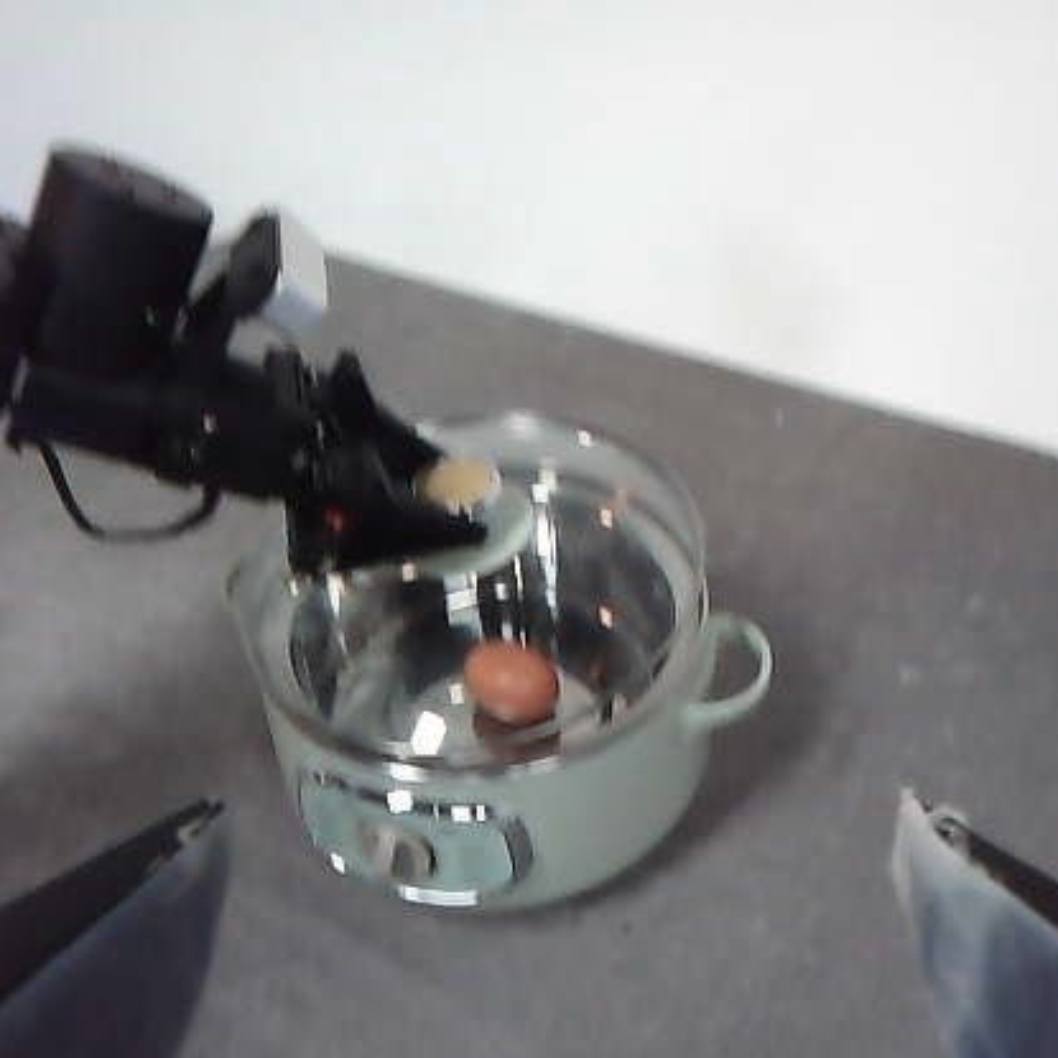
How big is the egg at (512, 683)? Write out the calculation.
Actual size ≈ 5.2 cm
Endpoints: (465, 683), (559, 683)
Size in the image = 559 - 465 = 94 px
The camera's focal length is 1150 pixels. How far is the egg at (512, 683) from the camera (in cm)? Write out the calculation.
Distance from the camera = focal length · actual size / size in the image = 1150 · 5.2 / 94 = 63.6 cm
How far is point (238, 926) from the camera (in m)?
0.62
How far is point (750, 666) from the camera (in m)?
0.73
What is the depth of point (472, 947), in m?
0.60
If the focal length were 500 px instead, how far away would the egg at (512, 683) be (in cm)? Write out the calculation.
Distance from the camera = focal length · actual size / size in the image = 500 · 5.2 / 94 = 27.7 cm
